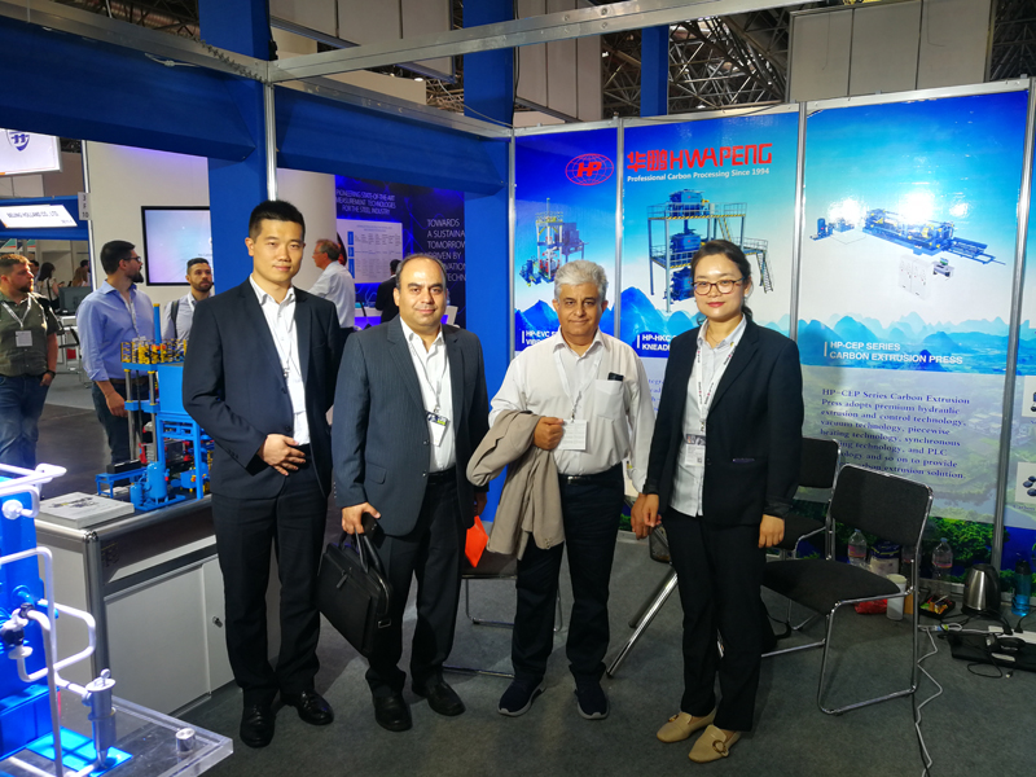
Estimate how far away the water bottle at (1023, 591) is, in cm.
385.0
